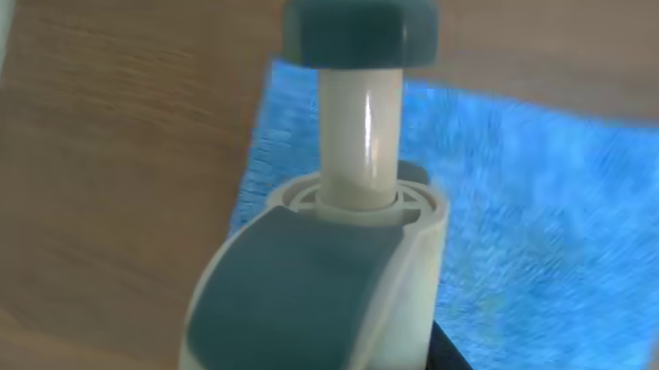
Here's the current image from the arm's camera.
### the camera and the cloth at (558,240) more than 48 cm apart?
no

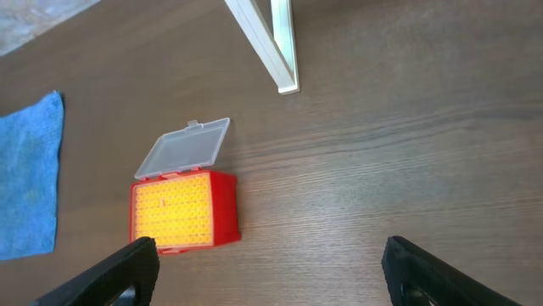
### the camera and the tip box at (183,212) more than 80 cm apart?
no

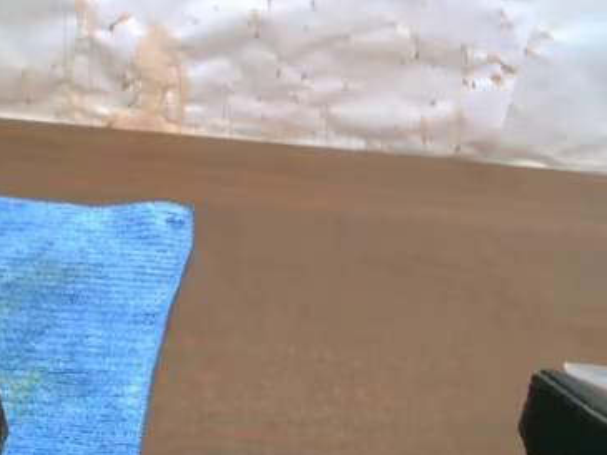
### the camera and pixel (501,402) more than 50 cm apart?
no

